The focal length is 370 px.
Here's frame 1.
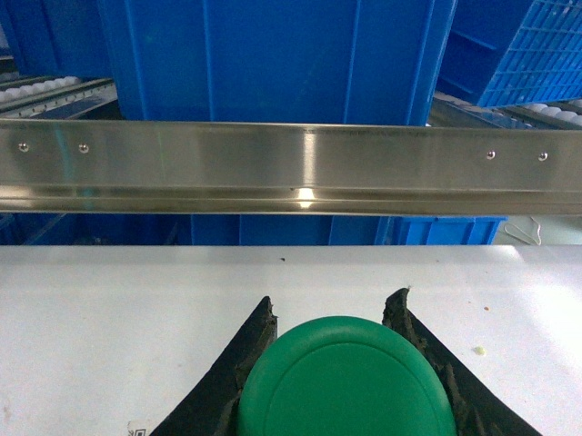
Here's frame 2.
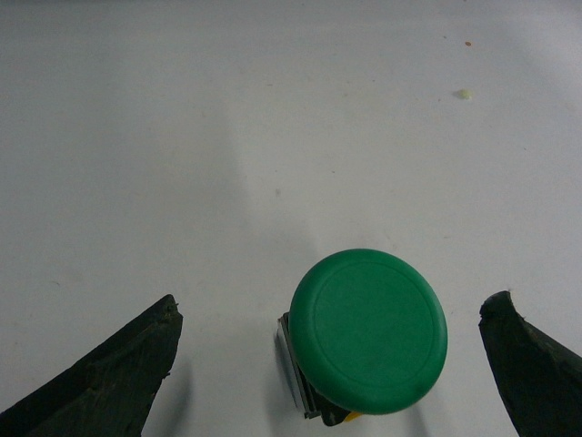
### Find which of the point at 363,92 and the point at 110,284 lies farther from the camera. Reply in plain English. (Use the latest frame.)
The point at 363,92 is the farther one.

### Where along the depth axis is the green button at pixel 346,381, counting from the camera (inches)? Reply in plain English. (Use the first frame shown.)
It's 2.6 inches away.

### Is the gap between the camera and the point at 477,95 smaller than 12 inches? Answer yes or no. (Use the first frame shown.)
no

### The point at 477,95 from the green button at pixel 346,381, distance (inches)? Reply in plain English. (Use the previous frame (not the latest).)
That's roughly 26.4 inches.

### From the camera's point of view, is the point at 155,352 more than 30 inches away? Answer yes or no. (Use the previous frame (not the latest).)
no

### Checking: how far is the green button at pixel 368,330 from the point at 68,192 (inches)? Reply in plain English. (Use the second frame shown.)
The distance is about 6.6 inches.

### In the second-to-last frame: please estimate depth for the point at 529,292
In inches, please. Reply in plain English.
Looks like 17.0 inches.

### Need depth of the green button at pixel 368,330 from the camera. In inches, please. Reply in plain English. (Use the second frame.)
Close to 3.3 inches.

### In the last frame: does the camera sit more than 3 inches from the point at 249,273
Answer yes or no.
yes

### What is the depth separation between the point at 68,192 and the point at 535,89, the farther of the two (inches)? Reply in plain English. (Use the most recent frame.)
It's 2.9 inches deeper.

